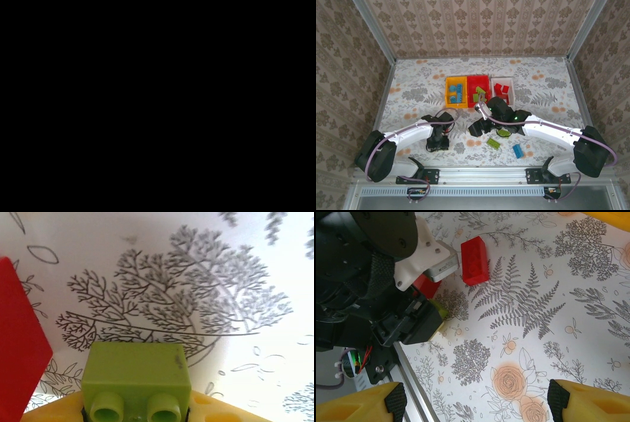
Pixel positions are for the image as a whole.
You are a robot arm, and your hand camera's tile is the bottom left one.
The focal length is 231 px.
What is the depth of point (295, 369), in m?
0.086
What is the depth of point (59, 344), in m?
0.085
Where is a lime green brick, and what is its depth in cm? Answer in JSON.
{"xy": [137, 377], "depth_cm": 6.9}
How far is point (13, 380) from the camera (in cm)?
6.5
